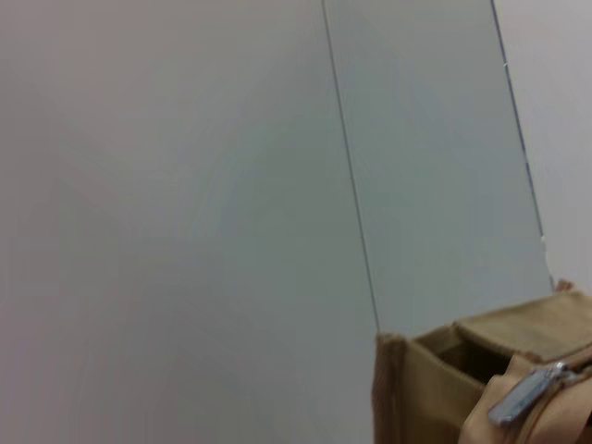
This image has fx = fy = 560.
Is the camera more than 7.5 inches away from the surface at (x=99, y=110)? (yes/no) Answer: Yes.
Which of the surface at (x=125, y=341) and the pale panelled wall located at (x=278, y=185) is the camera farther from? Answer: pale panelled wall located at (x=278, y=185)
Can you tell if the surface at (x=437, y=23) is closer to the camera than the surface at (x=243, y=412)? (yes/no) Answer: No.
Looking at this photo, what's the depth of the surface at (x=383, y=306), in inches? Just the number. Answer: 22.7
